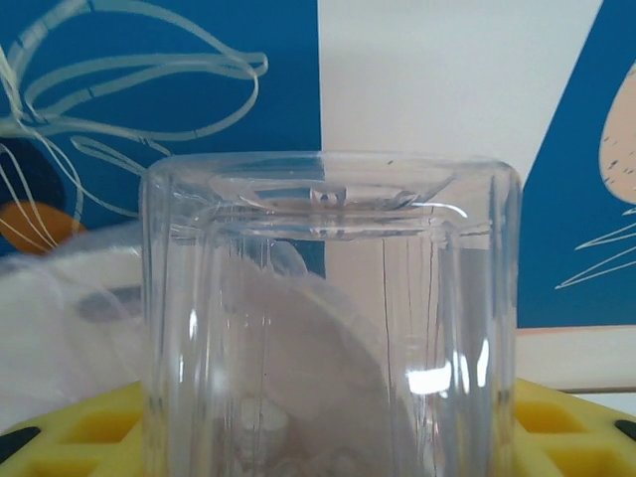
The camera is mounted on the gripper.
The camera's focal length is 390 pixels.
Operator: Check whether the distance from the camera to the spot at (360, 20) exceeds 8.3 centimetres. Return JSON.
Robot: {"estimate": true}
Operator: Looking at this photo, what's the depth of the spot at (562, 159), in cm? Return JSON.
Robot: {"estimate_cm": 22.4}
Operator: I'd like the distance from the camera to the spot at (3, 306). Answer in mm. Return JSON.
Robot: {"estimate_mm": 187}
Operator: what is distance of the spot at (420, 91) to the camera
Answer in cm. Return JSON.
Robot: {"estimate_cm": 19.5}
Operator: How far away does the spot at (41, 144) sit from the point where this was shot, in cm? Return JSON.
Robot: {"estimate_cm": 21.4}
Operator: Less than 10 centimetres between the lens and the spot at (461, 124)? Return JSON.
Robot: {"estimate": false}
